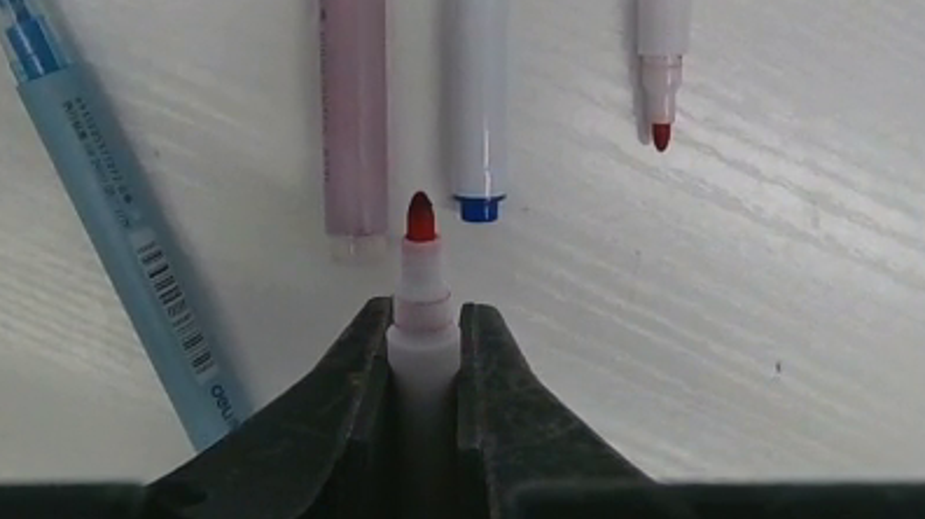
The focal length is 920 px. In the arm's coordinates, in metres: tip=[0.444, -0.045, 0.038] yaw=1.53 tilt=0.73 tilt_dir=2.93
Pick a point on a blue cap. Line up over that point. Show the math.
Blue cap: at (477, 211)
Going straight down, the gripper lands at: (423, 287)
Gap right in the picture ≈ 0.009 m
Gap up in the picture ≈ 0.014 m
Picture right, in the arm's axes = (cos(yaw), sin(yaw)) = (cos(1.53), sin(1.53)) = (0.041, 0.999)
Picture up, in the arm's axes = (-sin(yaw), cos(yaw)) = (-0.999, 0.041)
Move = gap right × picture right + gap up × picture up = 0.009 × (0.041, 0.999) + 0.014 × (-0.999, 0.041) = (-0.014, 0.010) m
Target = tip + move = (0.444, -0.045) + (-0.014, 0.010) = (0.430, -0.035) m
Length of the move = √((-0.014)² + 0.010²) = 0.017 m
Lined up before moving (within 0.02 m)? 0.017 < 0.02, so yes
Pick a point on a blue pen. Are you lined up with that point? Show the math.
Blue pen: at (78, 129)
Going straight down, the gripper lands at: (423, 287)
Gap right in the picture ≈ -0.056 m
Gap up in the picture ≈ 0.031 m
Picture right, in the arm's axes = (cos(yaw), sin(yaw)) = (cos(1.53), sin(1.53)) = (0.041, 0.999)
Picture up, in the arm's axes = (-sin(yaw), cos(yaw)) = (-0.999, 0.041)
Move = gap right × picture right + gap up × picture up = -0.056 × (0.041, 0.999) + 0.031 × (-0.999, 0.041) = (-0.033, -0.055) m
Target = tip + move = (0.444, -0.045) + (-0.033, -0.055) = (0.411, -0.100) m
Length of the move = √((-0.033)² + (-0.055)²) = 0.064 m
Lined up (within 0.02 m)? 0.064 ≥ 0.02, so no
